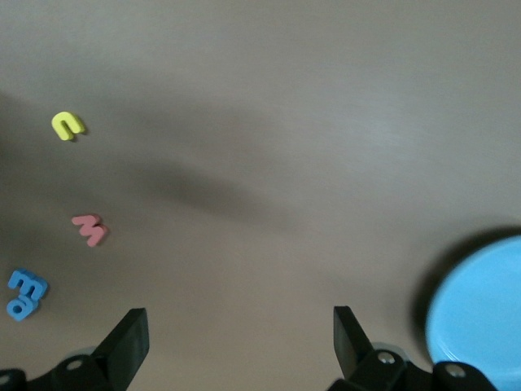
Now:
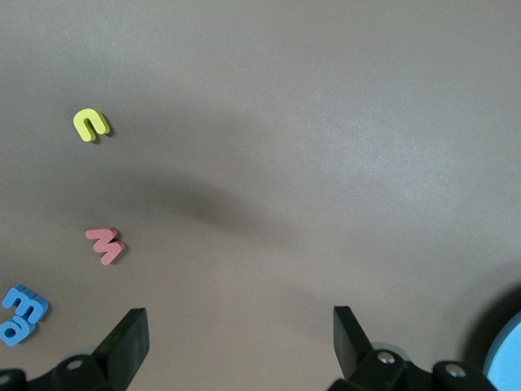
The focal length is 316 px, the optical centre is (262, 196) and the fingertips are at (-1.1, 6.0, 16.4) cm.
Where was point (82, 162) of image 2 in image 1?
[63, 158]
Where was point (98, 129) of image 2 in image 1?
[73, 129]
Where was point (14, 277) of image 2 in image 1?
[15, 261]
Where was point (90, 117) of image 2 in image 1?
[66, 119]
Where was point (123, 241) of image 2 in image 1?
[106, 225]
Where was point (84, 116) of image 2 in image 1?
[60, 118]
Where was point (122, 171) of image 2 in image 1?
[99, 164]
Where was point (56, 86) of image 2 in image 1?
[34, 94]
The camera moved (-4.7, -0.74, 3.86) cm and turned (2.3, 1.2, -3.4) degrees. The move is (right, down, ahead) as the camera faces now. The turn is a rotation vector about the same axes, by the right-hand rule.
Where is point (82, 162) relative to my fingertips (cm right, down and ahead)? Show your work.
Match in image 1: (63, 158)
Lens distortion: small
Without the rotation = (63, 158) rotated by (-2.3, -1.2, 3.4) degrees = (57, 158)
Parallax in x = 57 − 82 = -25 px
Pixels from centre = 57 − 262 = -205 px
Depth = (focal length × move right − pixels from centre × move ahead) ÷ parallax = (316 × (-4.7) − (-205) × 3.86) ÷ (-25) = (-1485.2 − (-791.3)) ÷ (-25) = -693.9 ÷ (-25) = 27.8 cm
Right of the camera ≈ -16.0 cm
Down from the camera ≈ -3.1 cm
From the fingertips = (right, down, depth) − fingertips = (-16.0, -3.1, 27.8) − (-1.1, 6.0, 16.4) = (-14.9, -9.1, 11.4) cm
Between the fingers? no
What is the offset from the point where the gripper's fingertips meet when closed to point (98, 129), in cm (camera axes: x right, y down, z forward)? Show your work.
Match in image 1: (73, 129)
Lens distortion: small
Without the rotation = (73, 129) rotated by (-2.3, -1.2, 3.4) degrees = (70, 130)
Parallax in x = 70 − 98 = -28 px
Pixels from centre = 70 − 262 = -192 px
Depth = (focal length × move right − pixels from centre × move ahead) ÷ parallax = (316 × (-4.7) − (-192) × 3.86) ÷ (-28) = (-1485.2 − (-741.12)) ÷ (-28) = -744.08 ÷ (-28) = 26.6 cm
Right of the camera ≈ -14.0 cm
Down from the camera ≈ -5.7 cm
From the fingertips = (right, down, depth) − fingertips = (-14.0, -5.7, 26.6) − (-1.1, 6.0, 16.4) = (-12.9, -11.7, 10.2) cm
Between the fingers? no
